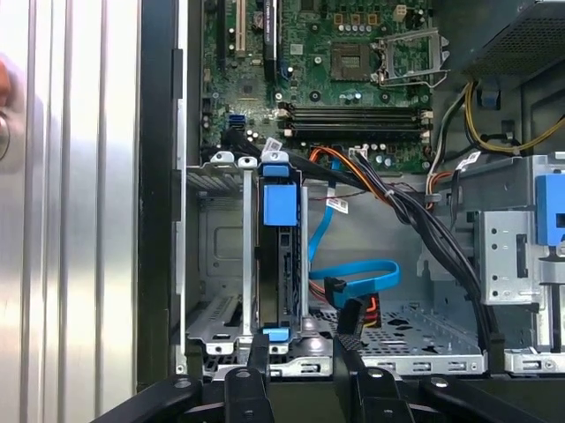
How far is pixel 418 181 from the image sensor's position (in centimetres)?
38.1

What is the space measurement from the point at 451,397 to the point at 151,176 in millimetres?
184

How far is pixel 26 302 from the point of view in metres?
0.375

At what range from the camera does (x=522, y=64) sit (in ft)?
1.070

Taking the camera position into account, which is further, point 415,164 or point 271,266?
point 415,164

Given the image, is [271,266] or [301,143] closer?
[271,266]

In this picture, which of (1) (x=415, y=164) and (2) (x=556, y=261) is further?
(1) (x=415, y=164)

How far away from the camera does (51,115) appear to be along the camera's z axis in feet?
1.261

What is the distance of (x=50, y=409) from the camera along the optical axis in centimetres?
37.0

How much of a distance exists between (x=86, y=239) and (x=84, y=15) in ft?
0.830

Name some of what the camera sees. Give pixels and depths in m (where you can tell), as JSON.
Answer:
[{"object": "grey metal drive cage", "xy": [212, 175]}, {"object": "green motherboard", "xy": [345, 53], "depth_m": 0.373}, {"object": "blue flat cable", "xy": [375, 284]}]

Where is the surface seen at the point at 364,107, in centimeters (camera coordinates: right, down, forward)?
(8.7, -11.4, 36.6)

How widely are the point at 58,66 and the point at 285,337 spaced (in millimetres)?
388

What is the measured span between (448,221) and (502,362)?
0.137 m

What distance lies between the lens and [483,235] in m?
0.226

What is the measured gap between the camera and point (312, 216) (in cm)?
37.9

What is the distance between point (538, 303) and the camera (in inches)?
8.89

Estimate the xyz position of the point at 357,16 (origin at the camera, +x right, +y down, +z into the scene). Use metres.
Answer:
(0.082, -0.216, 0.373)
